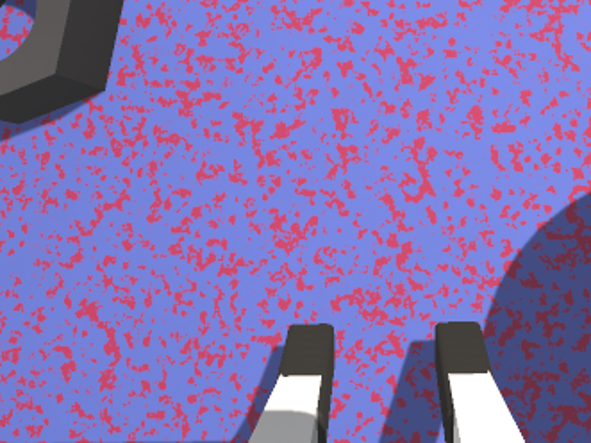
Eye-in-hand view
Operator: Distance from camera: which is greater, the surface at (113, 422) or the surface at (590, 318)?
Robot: The surface at (113, 422)
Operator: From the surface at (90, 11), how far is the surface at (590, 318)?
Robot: Roughly 124 mm
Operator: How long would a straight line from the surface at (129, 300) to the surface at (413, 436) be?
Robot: Roughly 69 mm
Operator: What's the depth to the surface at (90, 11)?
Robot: Roughly 161 mm
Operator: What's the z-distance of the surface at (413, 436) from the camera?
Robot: Roughly 157 mm
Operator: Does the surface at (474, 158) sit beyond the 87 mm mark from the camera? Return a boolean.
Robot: True
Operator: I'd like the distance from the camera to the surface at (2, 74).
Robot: Roughly 157 mm
